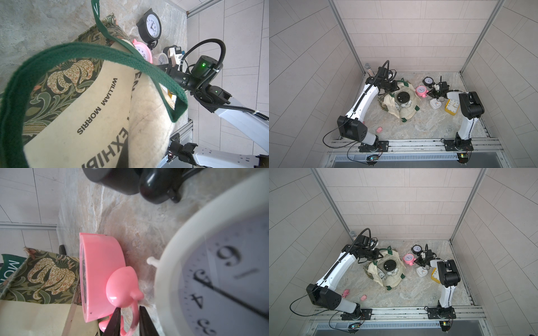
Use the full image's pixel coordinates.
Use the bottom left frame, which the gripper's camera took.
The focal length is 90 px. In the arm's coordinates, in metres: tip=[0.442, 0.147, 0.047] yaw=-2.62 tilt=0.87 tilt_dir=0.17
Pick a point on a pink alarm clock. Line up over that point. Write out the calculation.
Pink alarm clock: at (100, 269)
Spot straight below the gripper: (149, 297)
Error right in the image ≈ -0.025 m
Error up in the image ≈ 0.037 m
Image right, in the arm's axes = (cos(yaw), sin(yaw)) = (cos(-2.62), sin(-2.62)) = (-0.867, -0.498)
Image up, in the arm's axes = (-sin(yaw), cos(yaw)) = (0.498, -0.867)
Move = error right · image right + error up · image up = -0.025 · (-0.867, -0.498) + 0.037 · (0.498, -0.867) = (0.040, -0.020) m
Target = tip + move = (0.442, 0.147) + (0.040, -0.020) = (0.482, 0.127) m
Length of the move = √(0.040² + (-0.020)²) = 0.045 m
Lined up before the move (within 0.02 m)? 0.045 ≥ 0.02, so no
